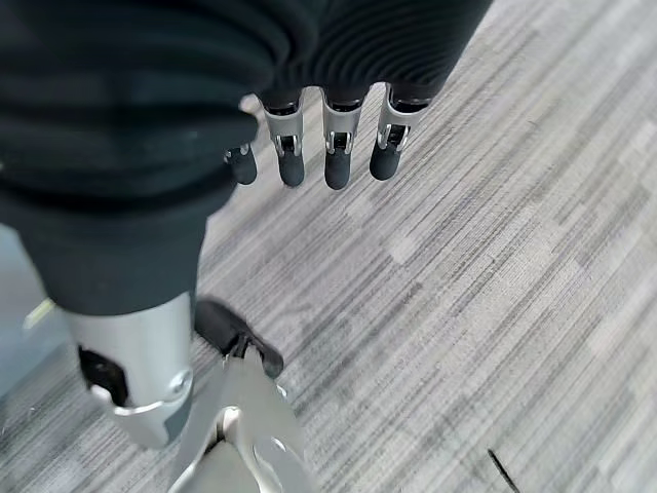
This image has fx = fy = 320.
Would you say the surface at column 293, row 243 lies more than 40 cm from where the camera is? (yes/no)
yes

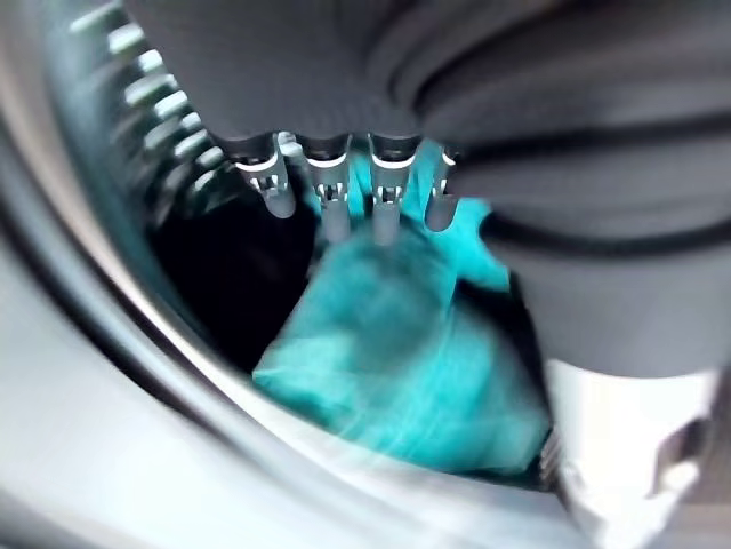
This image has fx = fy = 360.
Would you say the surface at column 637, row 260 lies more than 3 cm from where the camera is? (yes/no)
yes

